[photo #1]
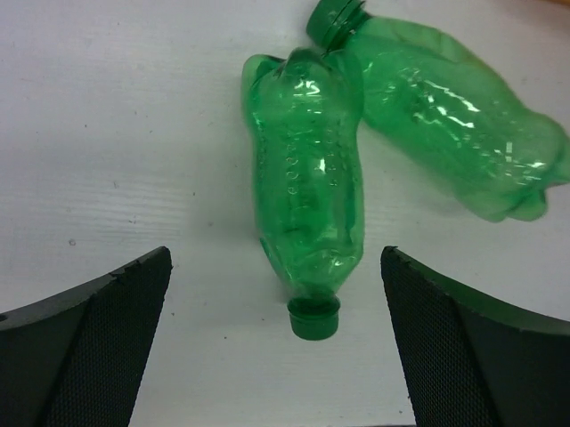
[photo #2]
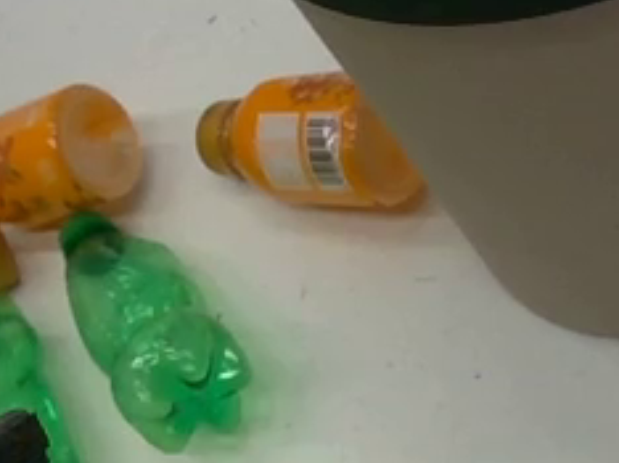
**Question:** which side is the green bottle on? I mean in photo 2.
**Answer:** left

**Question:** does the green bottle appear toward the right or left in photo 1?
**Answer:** right

